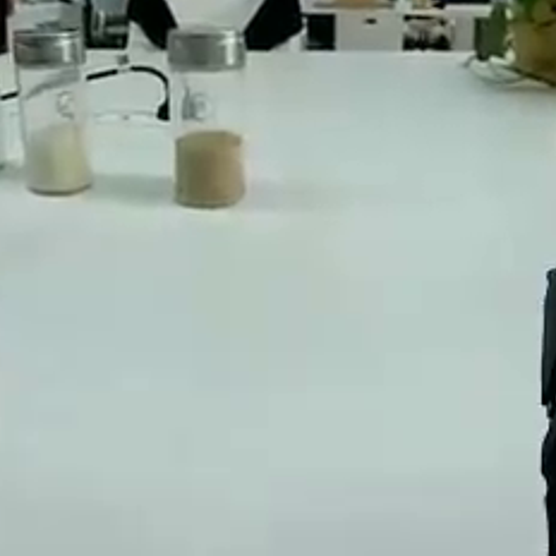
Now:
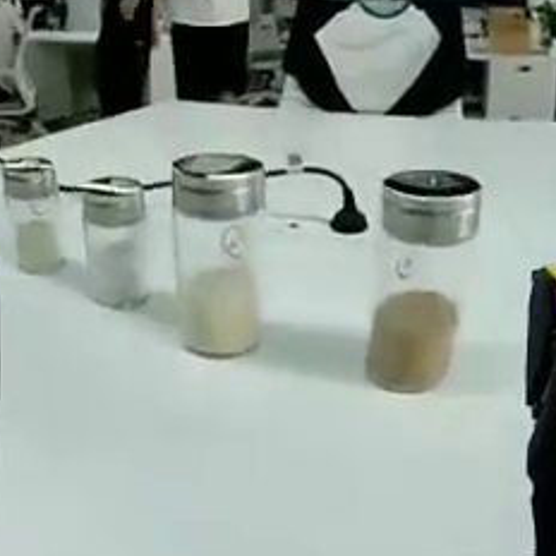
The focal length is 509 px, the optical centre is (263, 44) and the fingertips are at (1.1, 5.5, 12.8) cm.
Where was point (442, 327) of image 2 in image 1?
[228, 146]
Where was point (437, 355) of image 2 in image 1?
[229, 172]
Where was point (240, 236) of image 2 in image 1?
[72, 100]
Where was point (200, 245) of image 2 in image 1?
[38, 109]
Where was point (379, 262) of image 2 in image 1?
[177, 105]
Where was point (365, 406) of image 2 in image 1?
[176, 222]
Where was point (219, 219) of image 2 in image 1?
[48, 65]
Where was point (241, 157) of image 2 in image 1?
[69, 25]
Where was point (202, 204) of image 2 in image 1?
[35, 55]
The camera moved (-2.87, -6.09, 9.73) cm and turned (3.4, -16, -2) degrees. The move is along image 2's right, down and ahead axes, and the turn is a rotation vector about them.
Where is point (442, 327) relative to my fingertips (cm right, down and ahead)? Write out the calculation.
Match in image 1: (228, 146)
Lens distortion: too large to triangulate
Estimated depth ≈ 22.8 cm
Right of the camera ≈ 9.5 cm
Down from the camera ≈ 15.0 cm
From the fingertips = (right, down, depth) − fingertips = (9.5, 15.0, 22.8) − (1.1, 5.5, 12.8) = (8.4, 9.5, 10.0) cm
Between the fingers? no
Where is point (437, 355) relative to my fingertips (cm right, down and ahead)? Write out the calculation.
Match in image 1: (229, 172)
Lens distortion: too large to triangulate
Estimated depth ≈ 22.9 cm
Right of the camera ≈ 9.5 cm
Down from the camera ≈ 17.1 cm
From the fingertips = (right, down, depth) − fingertips = (9.5, 17.1, 22.9) − (1.1, 5.5, 12.8) = (8.4, 11.6, 10.1) cm
Between the fingers? no
